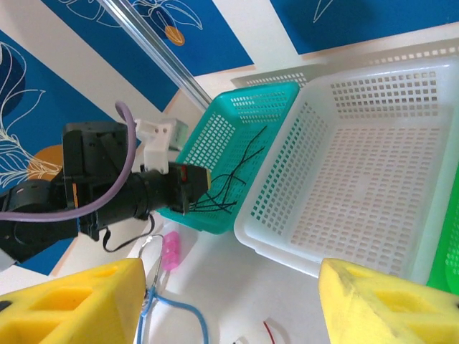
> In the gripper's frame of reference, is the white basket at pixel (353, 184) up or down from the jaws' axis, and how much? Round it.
down: 16 centimetres
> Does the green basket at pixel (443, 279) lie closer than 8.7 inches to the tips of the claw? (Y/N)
N
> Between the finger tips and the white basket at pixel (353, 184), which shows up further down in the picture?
the finger tips
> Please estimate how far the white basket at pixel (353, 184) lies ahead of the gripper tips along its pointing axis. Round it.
35 centimetres
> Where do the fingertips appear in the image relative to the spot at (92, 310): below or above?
above
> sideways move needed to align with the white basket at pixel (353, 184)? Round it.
right: 21 centimetres
